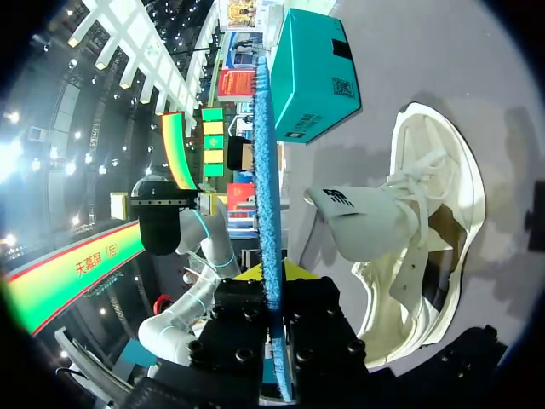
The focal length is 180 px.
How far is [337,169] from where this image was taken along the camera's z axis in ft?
1.38

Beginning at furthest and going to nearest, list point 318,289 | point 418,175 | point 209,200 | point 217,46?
1. point 217,46
2. point 209,200
3. point 418,175
4. point 318,289

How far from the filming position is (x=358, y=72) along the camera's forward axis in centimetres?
28.1

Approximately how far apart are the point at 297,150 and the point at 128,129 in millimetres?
6773

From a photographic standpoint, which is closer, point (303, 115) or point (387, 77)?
point (387, 77)

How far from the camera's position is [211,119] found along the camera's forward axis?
676.9 cm

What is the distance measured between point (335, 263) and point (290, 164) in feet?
1.97

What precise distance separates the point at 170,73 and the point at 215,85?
2.25 metres

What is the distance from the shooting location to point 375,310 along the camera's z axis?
5.82 inches

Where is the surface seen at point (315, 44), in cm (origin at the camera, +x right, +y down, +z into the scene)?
(8.1, -31.6, 27.3)

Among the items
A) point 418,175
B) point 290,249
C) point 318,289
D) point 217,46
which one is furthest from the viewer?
point 217,46

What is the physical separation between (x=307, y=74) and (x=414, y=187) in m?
0.27

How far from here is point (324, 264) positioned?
1.597ft

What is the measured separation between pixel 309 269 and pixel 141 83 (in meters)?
7.92

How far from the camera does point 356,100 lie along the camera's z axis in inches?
11.60

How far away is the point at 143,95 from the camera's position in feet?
15.27

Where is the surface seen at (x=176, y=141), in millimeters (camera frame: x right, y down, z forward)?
(-3915, -2128, 6098)

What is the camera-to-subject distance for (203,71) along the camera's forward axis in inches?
260.34

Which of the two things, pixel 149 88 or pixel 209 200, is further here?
pixel 149 88

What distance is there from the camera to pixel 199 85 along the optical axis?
676.4 cm

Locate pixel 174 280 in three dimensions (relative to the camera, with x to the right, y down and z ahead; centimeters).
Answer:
(-404.7, 337.5, 580.8)

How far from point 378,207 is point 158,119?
8.27 meters

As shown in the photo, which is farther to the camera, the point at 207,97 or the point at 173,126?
the point at 207,97
